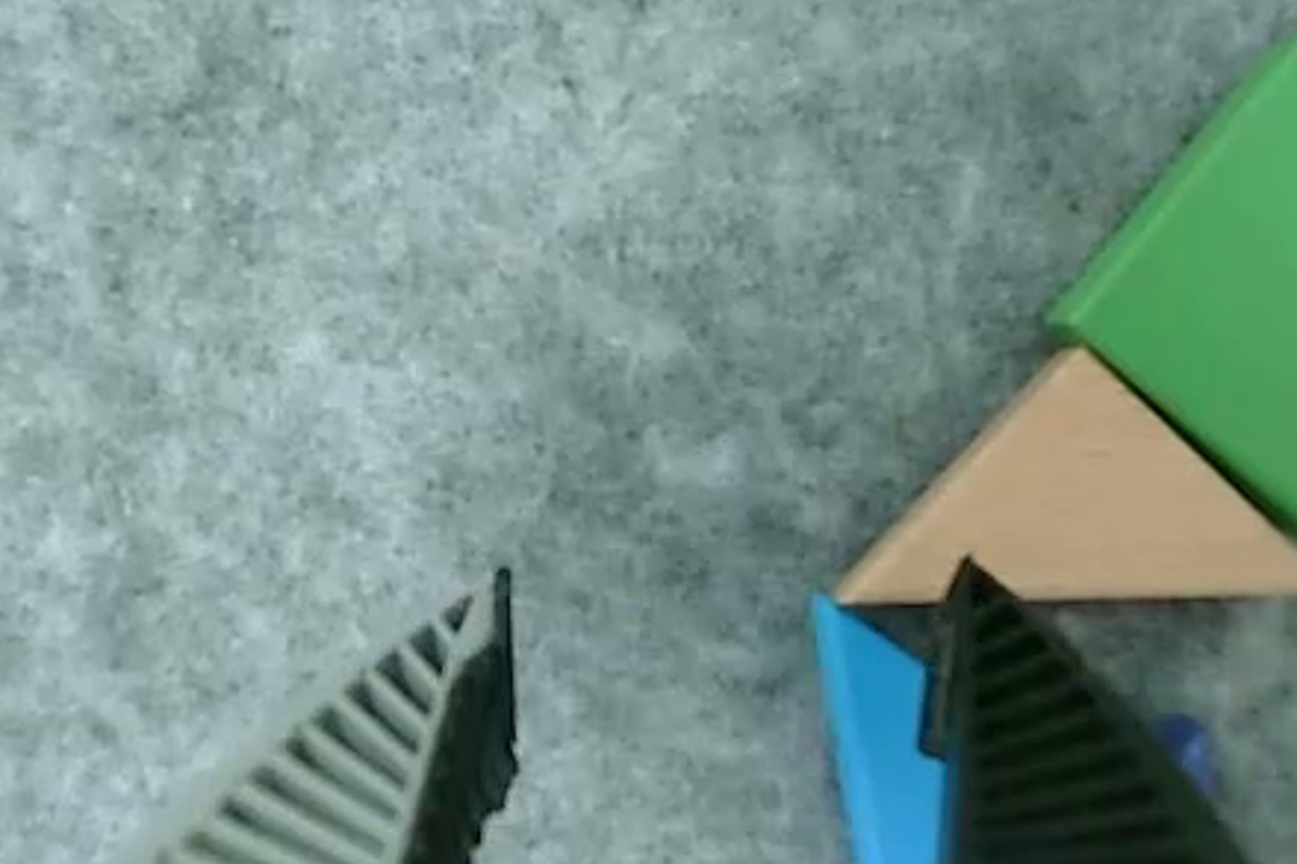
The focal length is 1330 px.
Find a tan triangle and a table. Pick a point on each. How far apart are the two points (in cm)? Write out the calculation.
Tan triangle: at (1086, 508), depth ≈ 12.7 cm
Table: at (160, 166), depth ≈ 13.6 cm
Difference across the image ≈ 9.8 cm
Depth difference = 13.6 − 12.7 = 0.9 cm
Total distance = √(difference across the image² + depth difference²) = √(9.8² + 0.9²) = 9.8 cm
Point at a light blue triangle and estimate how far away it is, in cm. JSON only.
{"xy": [879, 812], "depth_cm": 13.2}
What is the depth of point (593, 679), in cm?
13.8
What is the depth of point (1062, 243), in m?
0.14
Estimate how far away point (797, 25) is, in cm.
13.4
